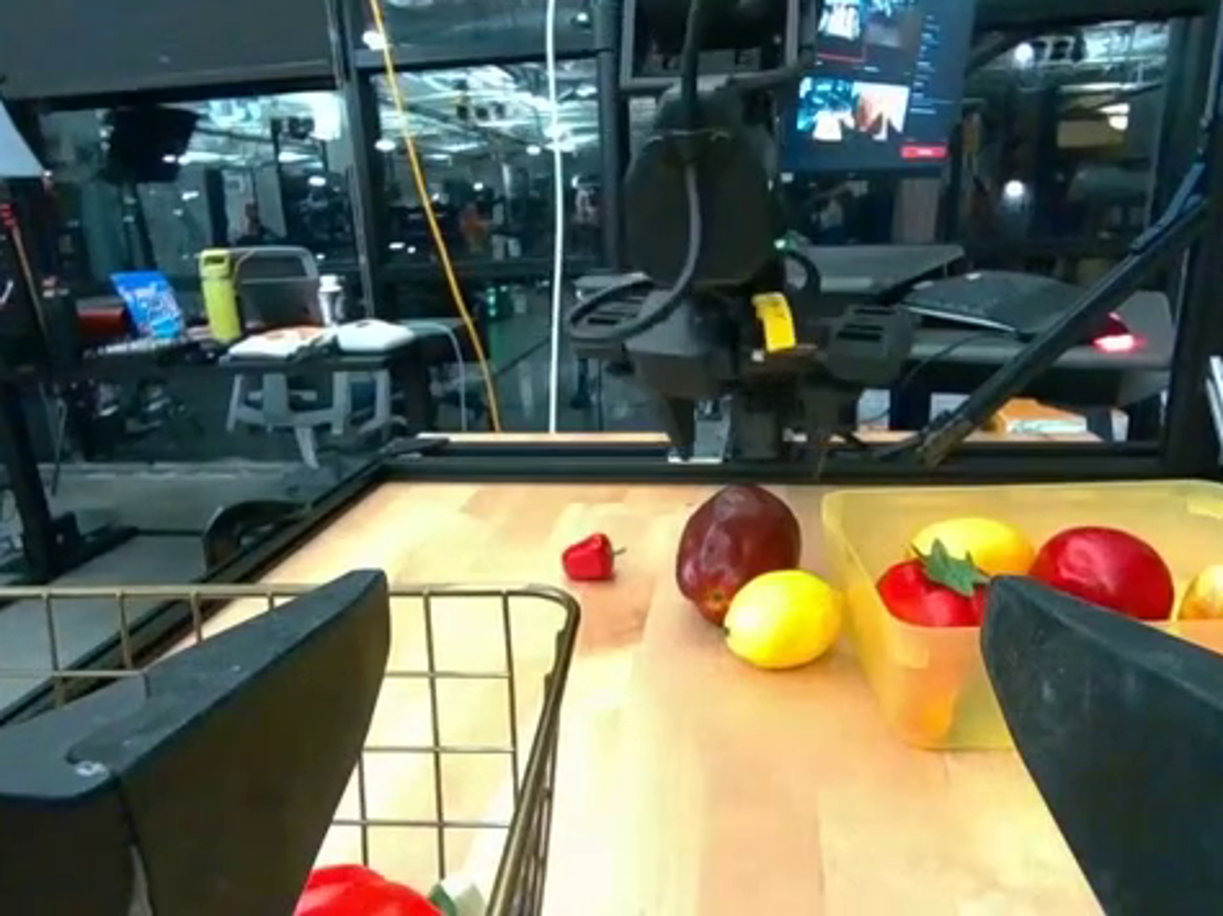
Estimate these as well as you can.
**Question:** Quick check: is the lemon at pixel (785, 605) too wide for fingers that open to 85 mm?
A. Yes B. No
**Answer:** B

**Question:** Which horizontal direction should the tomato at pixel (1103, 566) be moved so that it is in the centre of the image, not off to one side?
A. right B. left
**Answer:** B

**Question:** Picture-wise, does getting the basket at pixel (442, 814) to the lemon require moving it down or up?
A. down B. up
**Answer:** B

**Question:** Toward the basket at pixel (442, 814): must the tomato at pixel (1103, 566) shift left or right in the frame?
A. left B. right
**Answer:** A

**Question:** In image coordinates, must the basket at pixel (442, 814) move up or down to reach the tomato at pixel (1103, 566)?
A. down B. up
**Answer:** B

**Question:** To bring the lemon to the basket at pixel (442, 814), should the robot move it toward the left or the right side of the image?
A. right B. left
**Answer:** B

